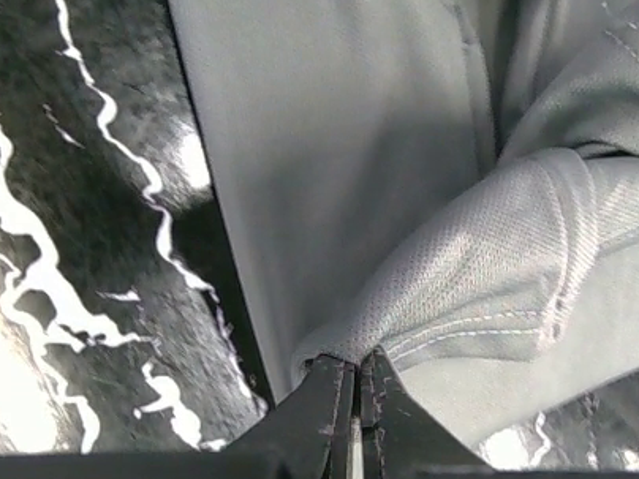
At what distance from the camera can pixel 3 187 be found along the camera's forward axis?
17.7 centimetres

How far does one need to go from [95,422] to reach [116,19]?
123mm

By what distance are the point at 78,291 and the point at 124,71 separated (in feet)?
0.217

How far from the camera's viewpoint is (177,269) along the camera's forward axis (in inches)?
7.88

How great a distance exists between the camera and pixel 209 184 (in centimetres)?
19.8

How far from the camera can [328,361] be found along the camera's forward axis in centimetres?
12.7

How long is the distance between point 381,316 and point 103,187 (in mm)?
97

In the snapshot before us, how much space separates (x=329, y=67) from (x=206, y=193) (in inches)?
2.18

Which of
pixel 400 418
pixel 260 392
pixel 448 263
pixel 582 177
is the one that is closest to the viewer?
pixel 400 418

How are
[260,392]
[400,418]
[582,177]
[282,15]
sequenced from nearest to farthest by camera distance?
[400,418] < [582,177] < [282,15] < [260,392]

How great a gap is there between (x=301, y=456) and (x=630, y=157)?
0.150 meters

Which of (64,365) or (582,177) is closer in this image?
(582,177)

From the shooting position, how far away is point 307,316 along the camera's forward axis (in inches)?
8.31

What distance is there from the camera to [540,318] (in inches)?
6.71

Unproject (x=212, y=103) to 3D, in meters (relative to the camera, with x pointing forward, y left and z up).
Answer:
(0.190, 0.032, 0.040)

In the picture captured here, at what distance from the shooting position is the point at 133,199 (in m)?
0.191

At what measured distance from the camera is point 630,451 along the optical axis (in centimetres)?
31.1

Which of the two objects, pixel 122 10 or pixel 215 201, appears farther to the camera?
pixel 215 201

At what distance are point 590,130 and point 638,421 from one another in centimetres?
20.1

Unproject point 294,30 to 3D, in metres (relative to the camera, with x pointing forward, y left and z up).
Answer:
(0.192, 0.007, 0.063)

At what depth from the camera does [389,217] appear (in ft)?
0.694

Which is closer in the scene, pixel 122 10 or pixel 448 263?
pixel 448 263

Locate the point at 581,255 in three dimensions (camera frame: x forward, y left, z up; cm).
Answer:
(16.6, -7.2, -0.4)
